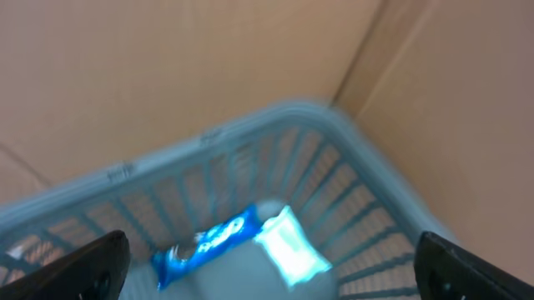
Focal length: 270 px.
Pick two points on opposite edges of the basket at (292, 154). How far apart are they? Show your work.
Real size: about 41.5 cm
Edges: (25, 200), (420, 200)
Size in pixels = 420 - 25 = 395 px
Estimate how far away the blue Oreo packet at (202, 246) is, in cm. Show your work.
Real size: about 19.0 cm
Edges: (157, 272), (257, 215)
Size in pixels = sqrt((257 - 157)^2 + (272 - 215)^2) = 115 px
Distance from the camera = focal length * real size / size in pixels = 270 * 19.0 / 115 = 44.6 cm
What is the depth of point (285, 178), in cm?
48.5
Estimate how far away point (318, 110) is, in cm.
36.6
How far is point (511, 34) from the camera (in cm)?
37.4
